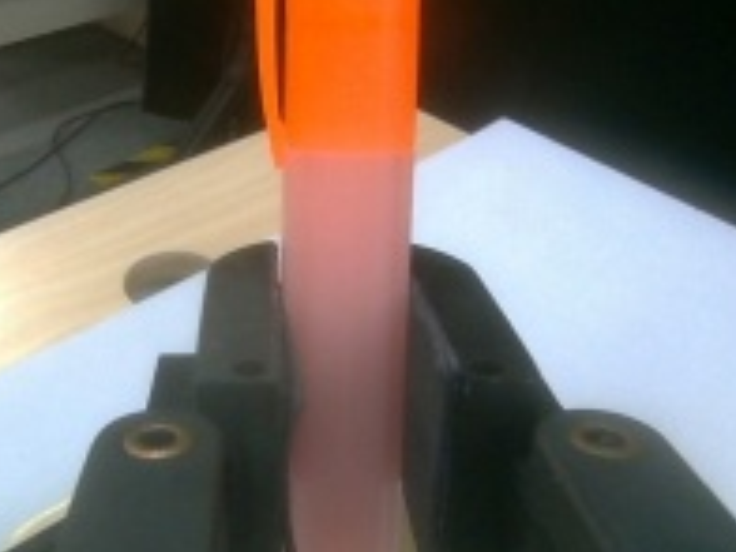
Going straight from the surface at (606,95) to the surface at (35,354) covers 53.7 cm.
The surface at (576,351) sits 36.0 cm from the camera.
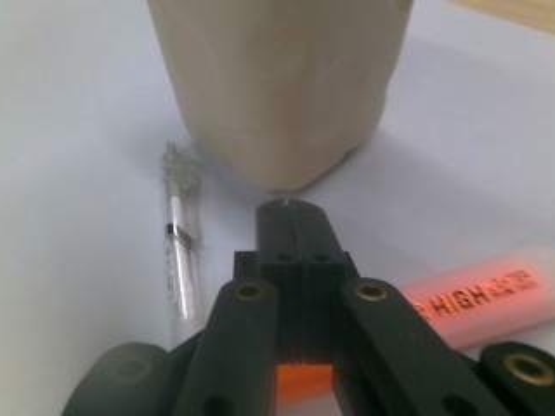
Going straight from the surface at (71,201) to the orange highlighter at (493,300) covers 18.0 cm.
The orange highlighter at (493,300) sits 12.9 cm from the camera.
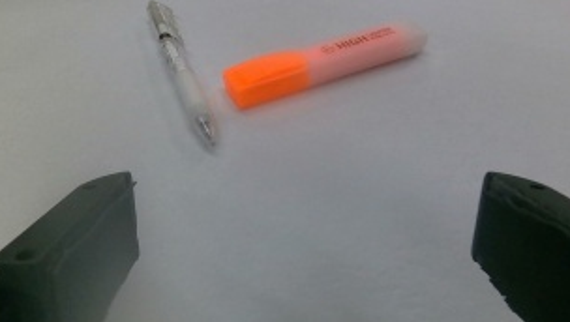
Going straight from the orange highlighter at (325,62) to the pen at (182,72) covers 7.5 cm.
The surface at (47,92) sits 21.6 cm from the camera.
